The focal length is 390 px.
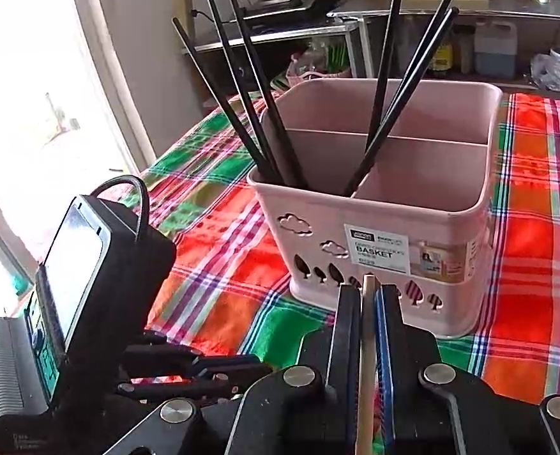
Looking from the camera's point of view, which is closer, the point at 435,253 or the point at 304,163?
the point at 435,253

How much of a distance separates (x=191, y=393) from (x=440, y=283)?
0.499 ft

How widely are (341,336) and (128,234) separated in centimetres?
8.4

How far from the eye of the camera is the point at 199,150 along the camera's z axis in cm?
55.4

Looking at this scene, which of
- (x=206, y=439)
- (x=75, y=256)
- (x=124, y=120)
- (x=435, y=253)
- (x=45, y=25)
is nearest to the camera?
(x=206, y=439)

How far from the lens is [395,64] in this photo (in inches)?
53.08

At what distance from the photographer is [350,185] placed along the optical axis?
0.239 meters

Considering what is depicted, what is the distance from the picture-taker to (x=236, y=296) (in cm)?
32.2

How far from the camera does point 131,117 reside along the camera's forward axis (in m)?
1.384

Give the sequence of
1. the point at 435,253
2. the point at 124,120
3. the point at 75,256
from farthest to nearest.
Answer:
the point at 124,120
the point at 435,253
the point at 75,256

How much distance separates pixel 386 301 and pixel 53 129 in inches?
168.55

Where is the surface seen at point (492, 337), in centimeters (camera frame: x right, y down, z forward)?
(13.6, 7.5, 22.5)

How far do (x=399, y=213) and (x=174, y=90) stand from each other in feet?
4.733

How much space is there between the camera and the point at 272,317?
293mm

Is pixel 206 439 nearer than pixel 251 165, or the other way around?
pixel 206 439

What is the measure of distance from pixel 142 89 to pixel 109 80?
0.136m

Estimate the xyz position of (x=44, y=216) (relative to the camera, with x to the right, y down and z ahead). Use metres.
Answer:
(-1.498, -0.035, 2.150)

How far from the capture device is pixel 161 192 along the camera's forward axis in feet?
1.614

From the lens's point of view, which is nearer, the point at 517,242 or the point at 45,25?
the point at 517,242

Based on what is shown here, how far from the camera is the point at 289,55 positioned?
4.515 ft

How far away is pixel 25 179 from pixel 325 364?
346.7 cm

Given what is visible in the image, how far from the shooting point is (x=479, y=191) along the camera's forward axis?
8.03 inches

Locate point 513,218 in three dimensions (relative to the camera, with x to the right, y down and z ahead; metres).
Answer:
(0.197, -0.005, 0.292)
